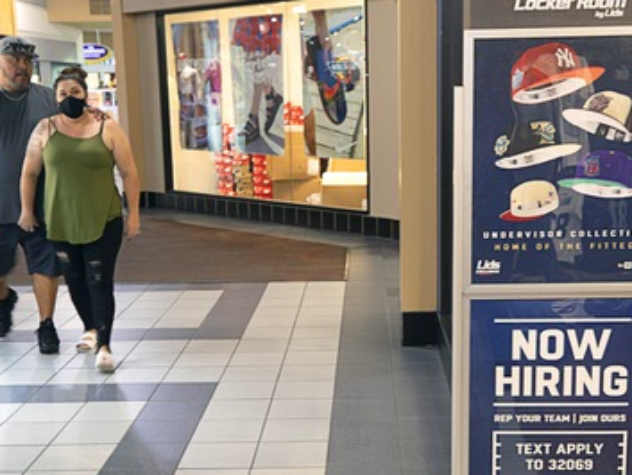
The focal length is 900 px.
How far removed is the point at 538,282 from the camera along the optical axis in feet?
7.94

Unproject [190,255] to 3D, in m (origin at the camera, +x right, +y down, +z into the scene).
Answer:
(-1.16, 0.17, 8.44)

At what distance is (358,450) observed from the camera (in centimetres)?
363

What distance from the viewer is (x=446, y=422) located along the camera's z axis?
154 inches

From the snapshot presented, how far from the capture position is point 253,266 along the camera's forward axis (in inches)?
309

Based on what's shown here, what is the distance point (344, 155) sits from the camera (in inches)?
374

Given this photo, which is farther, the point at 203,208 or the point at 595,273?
the point at 203,208

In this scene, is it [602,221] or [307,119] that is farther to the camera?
[307,119]

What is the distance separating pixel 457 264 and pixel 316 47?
753 cm

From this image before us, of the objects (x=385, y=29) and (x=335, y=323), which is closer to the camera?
(x=335, y=323)

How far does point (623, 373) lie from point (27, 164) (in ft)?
11.0

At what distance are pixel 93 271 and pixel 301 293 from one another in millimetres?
2254

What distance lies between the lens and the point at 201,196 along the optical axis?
1141cm

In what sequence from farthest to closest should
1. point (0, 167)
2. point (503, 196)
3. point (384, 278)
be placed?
point (384, 278)
point (0, 167)
point (503, 196)

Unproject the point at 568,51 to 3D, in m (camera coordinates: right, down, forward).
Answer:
(0.66, -0.48, 2.33)

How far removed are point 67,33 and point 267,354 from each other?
2076cm

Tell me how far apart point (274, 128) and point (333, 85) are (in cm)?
107

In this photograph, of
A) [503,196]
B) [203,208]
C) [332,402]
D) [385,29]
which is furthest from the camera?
[203,208]

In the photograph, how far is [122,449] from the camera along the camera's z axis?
373 cm

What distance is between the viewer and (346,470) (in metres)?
3.43

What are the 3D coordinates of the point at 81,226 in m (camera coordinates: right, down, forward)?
(-1.18, -0.05, 4.59)

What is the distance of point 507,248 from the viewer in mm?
2402

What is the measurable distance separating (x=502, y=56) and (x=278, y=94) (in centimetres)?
798
